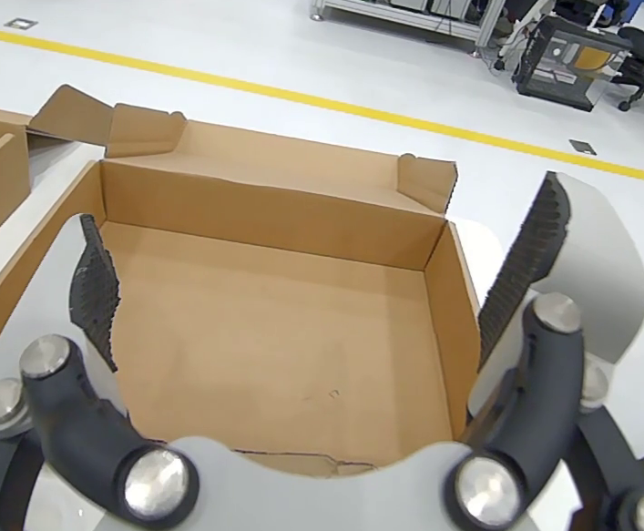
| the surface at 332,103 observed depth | 197 centimeters |
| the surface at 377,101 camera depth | 206 centimeters |
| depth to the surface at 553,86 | 243 centimeters |
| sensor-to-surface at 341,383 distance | 34 centimeters |
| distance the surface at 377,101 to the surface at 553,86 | 122 centimeters |
